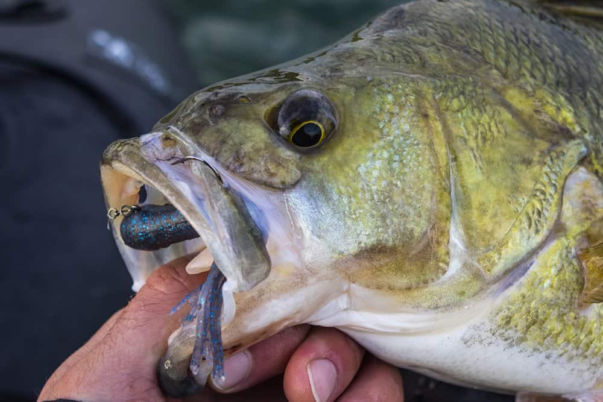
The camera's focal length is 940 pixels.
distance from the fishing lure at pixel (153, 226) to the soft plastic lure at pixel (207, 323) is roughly 0.043 m
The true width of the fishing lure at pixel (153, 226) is 0.015 m.
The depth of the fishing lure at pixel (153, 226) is 0.310 m.
